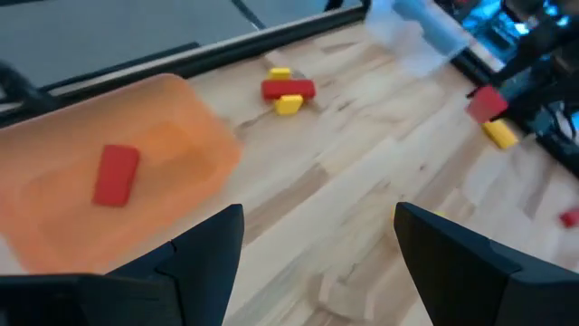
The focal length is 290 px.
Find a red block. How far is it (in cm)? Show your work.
Position in the image: (119, 157)
Opposite edges: (110, 205), (122, 146)
Apparent size = sqrt((122 - 110)^2 + (205 - 146)^2) = 60 px
Physical size: about 6.1 cm
Distance = focal length * physical size / apparent size = 290 * 6.1 / 60 = 29.5 cm
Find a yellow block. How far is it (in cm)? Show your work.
Position in the image: (288, 104)
Opposite edges: (275, 105), (300, 105)
Apparent size = 300 - 275 = 25 px
Physical size: about 3.6 cm
Distance = focal length * physical size / apparent size = 290 * 3.6 / 25 = 41.8 cm
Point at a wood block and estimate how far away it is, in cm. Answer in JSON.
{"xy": [346, 302], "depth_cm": 32.2}
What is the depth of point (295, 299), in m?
0.305
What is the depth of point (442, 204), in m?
0.441
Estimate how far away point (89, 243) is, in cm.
26.8
